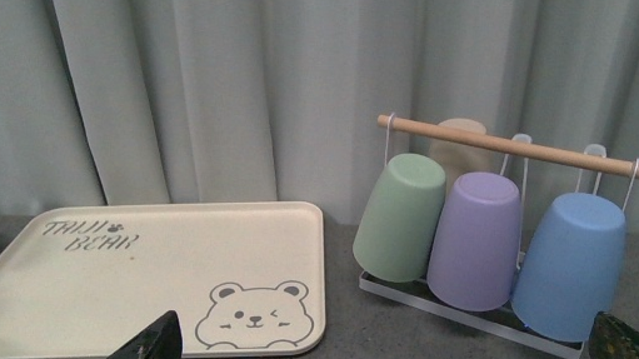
Measured along the approach axis, the fingertips are short of the dish rack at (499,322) by 11.3 inches.
I need to move sideways to line up with the dish rack, and the move is 5.9 inches to the right.
